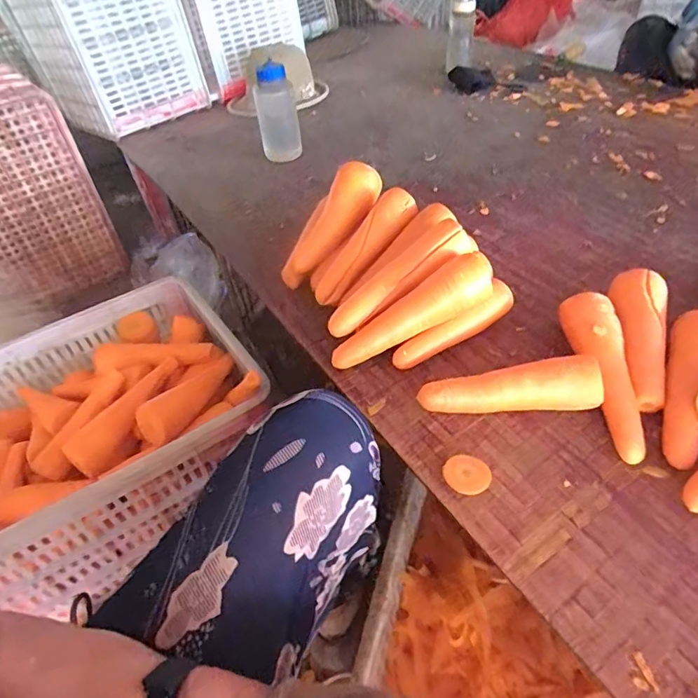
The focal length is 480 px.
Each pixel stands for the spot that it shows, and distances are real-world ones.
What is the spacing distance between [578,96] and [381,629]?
3.938 feet

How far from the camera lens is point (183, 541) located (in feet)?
1.183

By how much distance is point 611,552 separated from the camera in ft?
1.339

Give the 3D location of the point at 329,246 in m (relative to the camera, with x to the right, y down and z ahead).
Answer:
(-0.027, -0.145, 0.674)

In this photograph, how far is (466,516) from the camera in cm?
43.7

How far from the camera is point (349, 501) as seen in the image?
38.9cm

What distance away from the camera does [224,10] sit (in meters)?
1.205

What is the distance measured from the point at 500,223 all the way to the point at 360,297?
0.343 meters

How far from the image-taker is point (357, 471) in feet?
1.293

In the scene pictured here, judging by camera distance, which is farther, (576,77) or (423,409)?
(576,77)

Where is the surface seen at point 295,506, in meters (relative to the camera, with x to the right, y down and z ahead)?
(-0.041, 0.119, 0.362)

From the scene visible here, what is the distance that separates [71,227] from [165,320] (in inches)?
21.25

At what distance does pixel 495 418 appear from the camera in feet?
1.677

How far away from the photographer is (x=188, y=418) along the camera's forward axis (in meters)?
0.671

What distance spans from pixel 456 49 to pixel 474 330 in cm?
97.8

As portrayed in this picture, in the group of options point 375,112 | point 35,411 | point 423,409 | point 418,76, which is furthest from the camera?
point 418,76

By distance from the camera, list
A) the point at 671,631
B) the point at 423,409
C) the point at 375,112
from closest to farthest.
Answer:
the point at 671,631 → the point at 423,409 → the point at 375,112

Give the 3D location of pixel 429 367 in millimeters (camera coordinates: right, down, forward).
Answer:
(94, 22, 562)

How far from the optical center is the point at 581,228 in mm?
741

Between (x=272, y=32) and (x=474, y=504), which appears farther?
(x=272, y=32)

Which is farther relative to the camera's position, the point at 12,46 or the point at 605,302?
the point at 12,46

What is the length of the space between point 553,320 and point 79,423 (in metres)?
0.664

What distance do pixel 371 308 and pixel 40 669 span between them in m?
0.423
